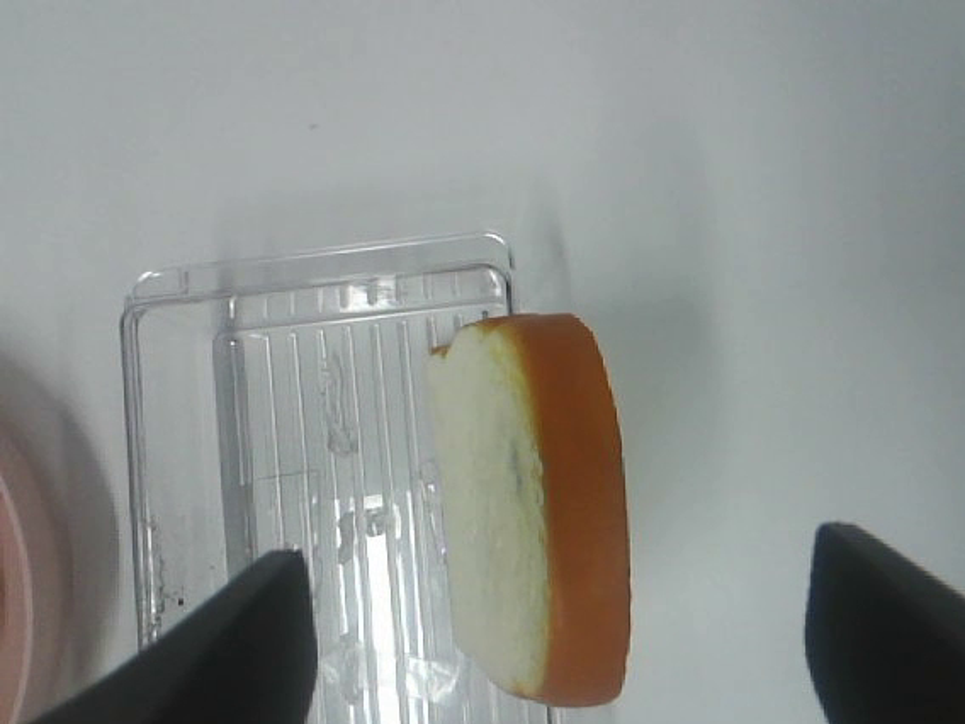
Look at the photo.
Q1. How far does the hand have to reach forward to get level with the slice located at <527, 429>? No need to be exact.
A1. about 3 in

